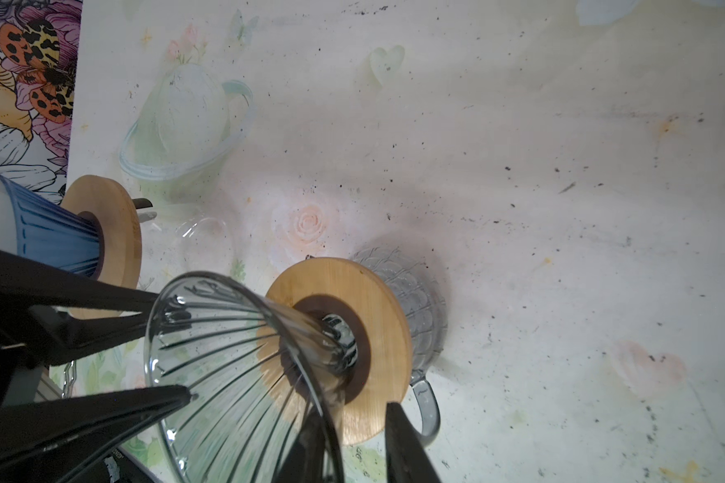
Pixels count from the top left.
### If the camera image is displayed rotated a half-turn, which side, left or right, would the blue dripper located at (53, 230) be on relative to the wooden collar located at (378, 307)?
right

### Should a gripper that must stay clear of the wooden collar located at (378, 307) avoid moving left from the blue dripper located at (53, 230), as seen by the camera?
no

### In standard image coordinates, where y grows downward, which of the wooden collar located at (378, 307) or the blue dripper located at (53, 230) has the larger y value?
the wooden collar

